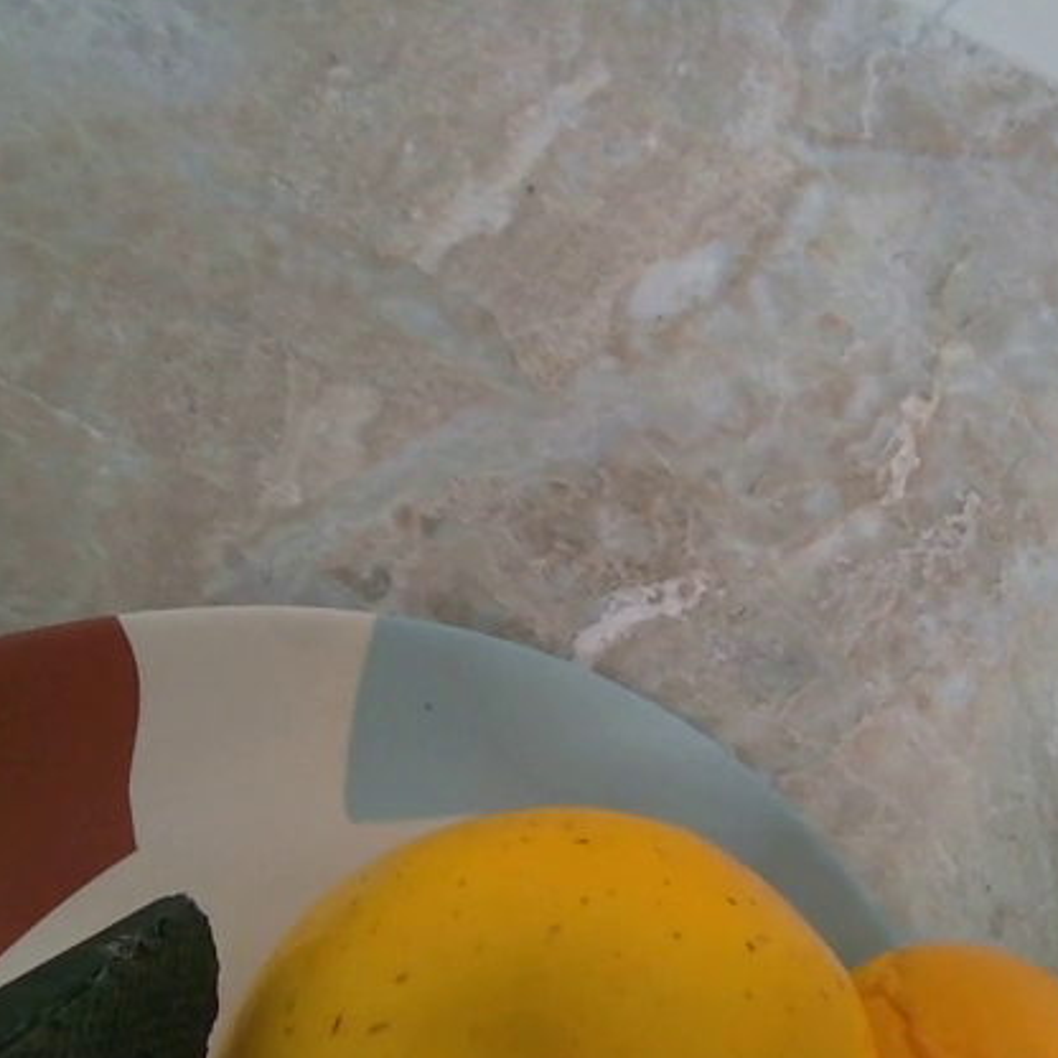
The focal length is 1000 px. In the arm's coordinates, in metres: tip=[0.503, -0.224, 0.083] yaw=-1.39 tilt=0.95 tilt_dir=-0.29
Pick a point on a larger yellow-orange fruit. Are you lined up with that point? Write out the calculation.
Larger yellow-orange fruit: pixel (542, 1021)
Going straight down, the gripper lands at: (692, 948)
Offset right in the image ~ -0.014 m
Offset up in the image ~ -0.006 m
Image right, in the arm's axes = (cos(yaw), sin(yaw)) = (cos(-1.39), sin(-1.39)) = (0.180, -0.984)
Image up, in the arm's axes = (-sin(yaw), cos(yaw)) = (0.984, 0.180)
Move = offset right * image right + offset up * image up = -0.014 * (0.180, -0.984) + (-0.006) * (0.984, 0.180) = (-0.008, 0.013) m
Goal = tip + move = (0.503, -0.224) + (-0.008, 0.013) = (0.495, -0.211) m
Distance to move = sqrt((-0.008)**2 + 0.013**2) = 0.015 m
Lined up (within 0.02 m)? 0.015 < 0.02, so yes
